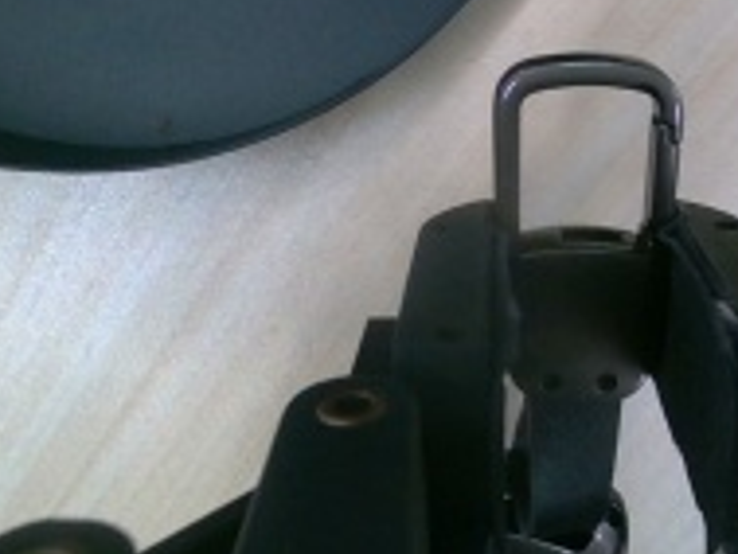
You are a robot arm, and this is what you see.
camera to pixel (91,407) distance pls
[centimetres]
approx. 16.5 cm
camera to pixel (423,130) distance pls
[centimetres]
approx. 15.3 cm
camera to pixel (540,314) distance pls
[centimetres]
approx. 9.3 cm
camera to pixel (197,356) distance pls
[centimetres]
approx. 16.3 cm
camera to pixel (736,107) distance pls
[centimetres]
approx. 15.0 cm
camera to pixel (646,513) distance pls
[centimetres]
approx. 16.9 cm
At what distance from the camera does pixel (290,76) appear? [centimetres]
approx. 15.1 cm
